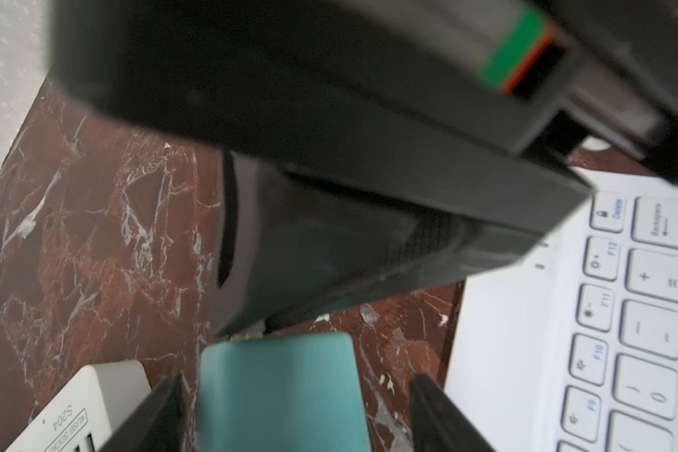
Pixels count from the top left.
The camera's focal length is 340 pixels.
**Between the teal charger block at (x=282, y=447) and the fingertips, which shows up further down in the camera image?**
the teal charger block at (x=282, y=447)

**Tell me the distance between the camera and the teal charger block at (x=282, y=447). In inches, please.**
3.2

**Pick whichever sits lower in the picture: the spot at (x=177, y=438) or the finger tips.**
the spot at (x=177, y=438)

